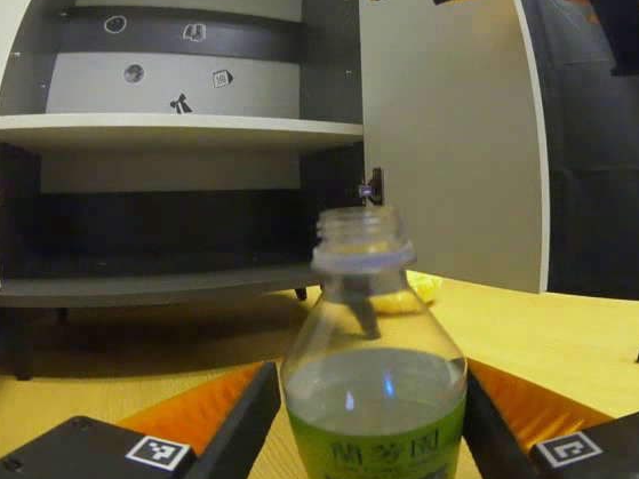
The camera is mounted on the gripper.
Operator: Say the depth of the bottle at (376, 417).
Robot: about 9.5 centimetres
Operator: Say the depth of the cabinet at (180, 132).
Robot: about 39.3 centimetres
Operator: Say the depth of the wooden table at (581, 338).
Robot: about 37.8 centimetres
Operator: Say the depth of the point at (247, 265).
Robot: about 50.6 centimetres
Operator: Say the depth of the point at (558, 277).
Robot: about 93.3 centimetres
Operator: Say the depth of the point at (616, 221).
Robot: about 76.8 centimetres
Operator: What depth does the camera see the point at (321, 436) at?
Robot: about 10.1 centimetres
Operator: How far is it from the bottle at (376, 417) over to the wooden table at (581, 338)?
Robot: about 44.0 centimetres
